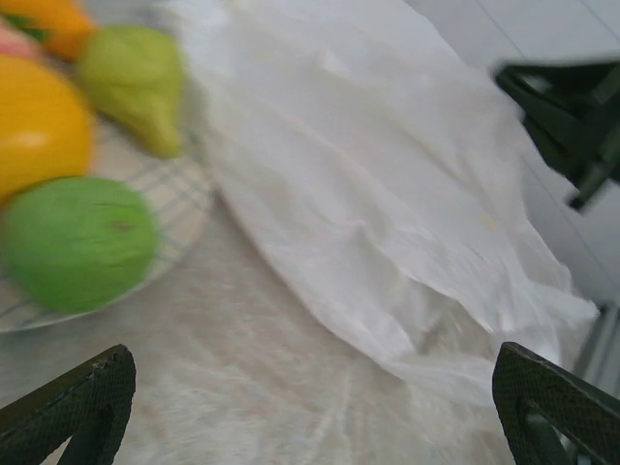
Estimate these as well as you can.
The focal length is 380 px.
Query: If the gripper pushed the green fruit at (x=77, y=242) sideways away from itself, which way would the green fruit at (x=77, y=242) slide, left or right, from the camera's view?
(a) right
(b) left
Result: (b)
Query: Suppose someone pokes the plate at (x=184, y=208) so it slides right in the picture; does it go away from the centre or toward the centre of the frame?
(a) toward the centre
(b) away from the centre
Result: (a)
